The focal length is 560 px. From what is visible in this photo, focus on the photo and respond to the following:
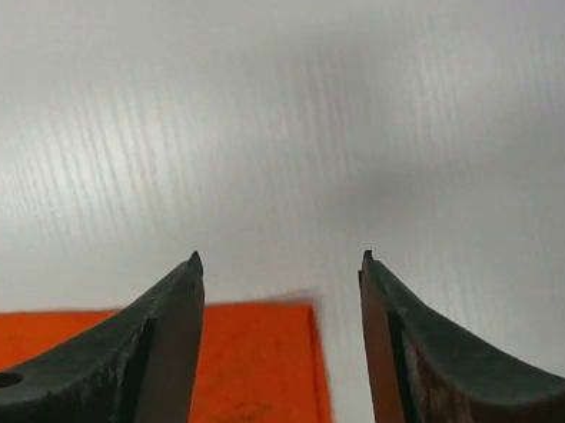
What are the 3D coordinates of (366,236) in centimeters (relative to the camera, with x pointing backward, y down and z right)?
(-22.0, 1.0, 3.3)

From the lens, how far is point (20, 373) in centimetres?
7.9

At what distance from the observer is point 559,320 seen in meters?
0.22

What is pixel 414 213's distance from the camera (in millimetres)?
215

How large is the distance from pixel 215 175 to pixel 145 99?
40 millimetres

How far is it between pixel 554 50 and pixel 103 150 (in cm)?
17.6

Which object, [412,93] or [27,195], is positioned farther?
[27,195]

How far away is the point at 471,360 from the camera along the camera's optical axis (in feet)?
0.26

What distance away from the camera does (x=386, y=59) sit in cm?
20.5

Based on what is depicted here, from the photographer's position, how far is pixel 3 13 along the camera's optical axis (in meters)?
0.22

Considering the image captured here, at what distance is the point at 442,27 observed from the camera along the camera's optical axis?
0.658 ft

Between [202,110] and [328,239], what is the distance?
70mm

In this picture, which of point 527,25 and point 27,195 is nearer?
point 527,25

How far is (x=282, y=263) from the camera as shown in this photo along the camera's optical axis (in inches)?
8.91

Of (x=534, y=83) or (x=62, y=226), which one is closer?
(x=534, y=83)

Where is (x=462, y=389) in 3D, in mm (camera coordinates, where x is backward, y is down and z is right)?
(-63, 20, 20)

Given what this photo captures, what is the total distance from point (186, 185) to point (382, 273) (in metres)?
0.12

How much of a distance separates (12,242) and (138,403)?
17.7cm

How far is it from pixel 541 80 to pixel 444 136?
0.04 meters

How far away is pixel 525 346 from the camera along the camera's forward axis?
8.67 inches

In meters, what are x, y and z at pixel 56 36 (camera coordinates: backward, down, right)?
(-0.220, -0.069, -0.088)
